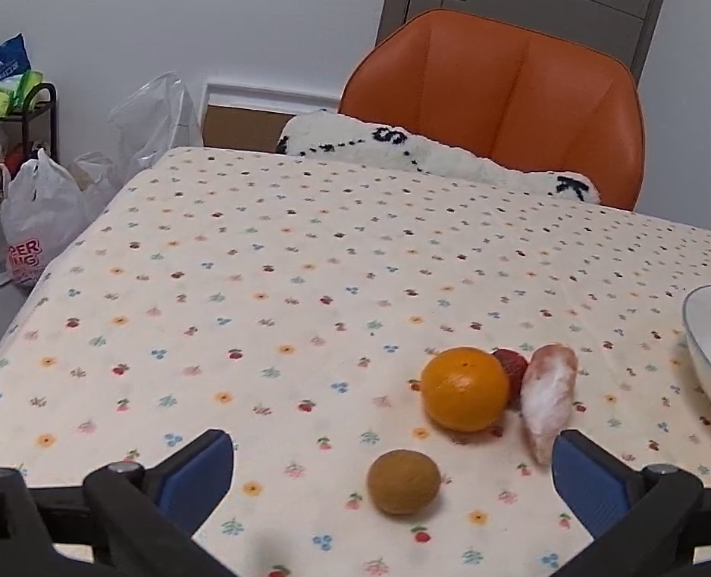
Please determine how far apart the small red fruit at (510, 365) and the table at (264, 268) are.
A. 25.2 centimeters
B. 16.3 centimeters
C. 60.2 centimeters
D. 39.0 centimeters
B.
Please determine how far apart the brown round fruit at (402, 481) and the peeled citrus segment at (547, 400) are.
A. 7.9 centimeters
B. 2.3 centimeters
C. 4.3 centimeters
A.
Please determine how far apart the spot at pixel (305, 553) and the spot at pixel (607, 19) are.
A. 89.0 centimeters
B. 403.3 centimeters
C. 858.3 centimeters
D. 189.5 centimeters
D.
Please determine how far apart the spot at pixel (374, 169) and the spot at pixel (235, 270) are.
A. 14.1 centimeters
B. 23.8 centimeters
B.
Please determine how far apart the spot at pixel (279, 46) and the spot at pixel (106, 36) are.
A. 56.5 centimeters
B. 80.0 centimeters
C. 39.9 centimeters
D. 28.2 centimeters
A.
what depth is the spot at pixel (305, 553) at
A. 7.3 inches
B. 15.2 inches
A.
